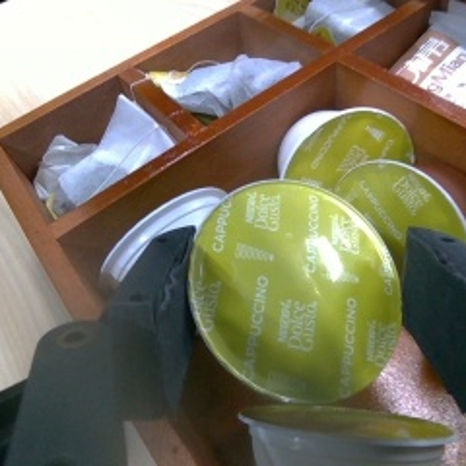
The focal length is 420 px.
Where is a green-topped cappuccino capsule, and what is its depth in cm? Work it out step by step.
Position in the image: (296, 288)
Edge pixels: (295, 183), (295, 400)
Span in the image = 400 - 183 = 217 px
True span ≈ 4.3 cm
Depth = focal length * true span / span in the image = 420 * 4.3 / 217 = 8.3 cm
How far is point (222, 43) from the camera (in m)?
0.198
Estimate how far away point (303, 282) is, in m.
0.081
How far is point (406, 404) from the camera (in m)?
0.132
